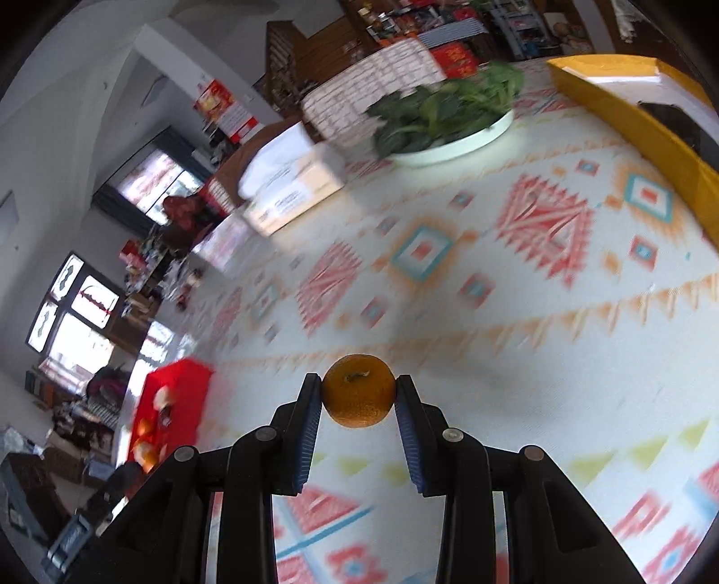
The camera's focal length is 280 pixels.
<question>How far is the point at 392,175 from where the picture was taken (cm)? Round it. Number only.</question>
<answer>28</answer>
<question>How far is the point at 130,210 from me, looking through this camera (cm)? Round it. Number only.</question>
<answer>408</answer>
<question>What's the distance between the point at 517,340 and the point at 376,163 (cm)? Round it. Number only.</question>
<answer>30</answer>
